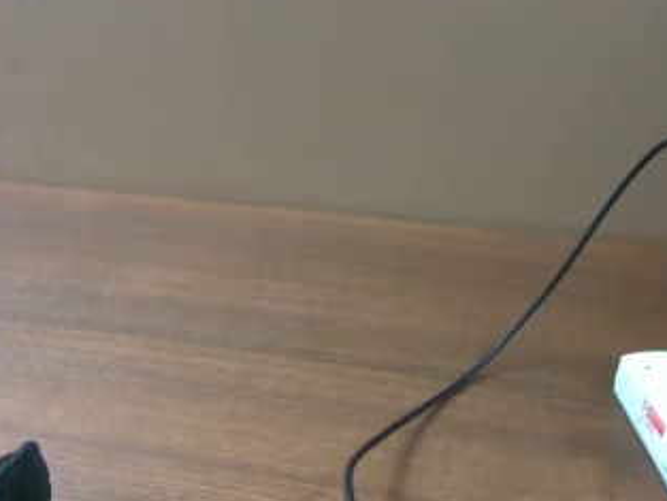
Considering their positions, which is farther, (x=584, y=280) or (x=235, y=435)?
(x=584, y=280)

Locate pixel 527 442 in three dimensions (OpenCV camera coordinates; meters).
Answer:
(0.106, 0.105, 0.372)

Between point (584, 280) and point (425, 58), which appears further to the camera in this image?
point (425, 58)

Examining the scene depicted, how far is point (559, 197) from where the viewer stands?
596 mm

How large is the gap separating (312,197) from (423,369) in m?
0.263

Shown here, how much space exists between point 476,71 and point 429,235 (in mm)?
145

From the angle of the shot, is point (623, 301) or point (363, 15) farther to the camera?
point (363, 15)

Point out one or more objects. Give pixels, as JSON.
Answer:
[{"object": "cable", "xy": [548, 288]}]

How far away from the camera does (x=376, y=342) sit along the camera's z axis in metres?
0.458

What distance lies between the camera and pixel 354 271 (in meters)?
0.548

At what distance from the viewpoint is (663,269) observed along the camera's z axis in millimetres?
546

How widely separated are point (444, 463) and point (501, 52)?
1.130ft

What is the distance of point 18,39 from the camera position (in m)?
0.648

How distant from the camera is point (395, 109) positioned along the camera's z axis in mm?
595

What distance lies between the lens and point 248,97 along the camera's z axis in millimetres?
622

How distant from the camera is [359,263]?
0.559m

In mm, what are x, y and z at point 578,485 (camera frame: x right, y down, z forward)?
(124, 118, 343)

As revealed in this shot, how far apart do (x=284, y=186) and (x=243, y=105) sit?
3.26 inches
